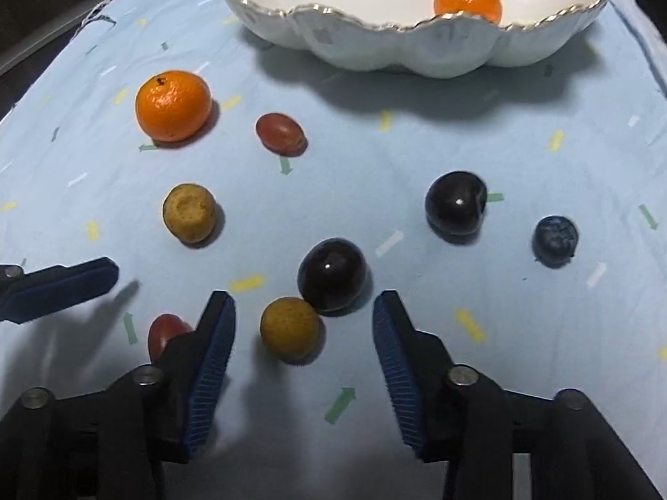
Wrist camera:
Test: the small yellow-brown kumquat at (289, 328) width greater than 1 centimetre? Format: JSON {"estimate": true}
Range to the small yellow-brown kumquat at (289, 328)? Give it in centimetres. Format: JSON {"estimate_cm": 13.2}
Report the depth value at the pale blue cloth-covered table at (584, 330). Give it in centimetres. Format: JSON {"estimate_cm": 12.1}
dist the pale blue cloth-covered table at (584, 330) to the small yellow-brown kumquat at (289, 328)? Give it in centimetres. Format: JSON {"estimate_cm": 11.8}
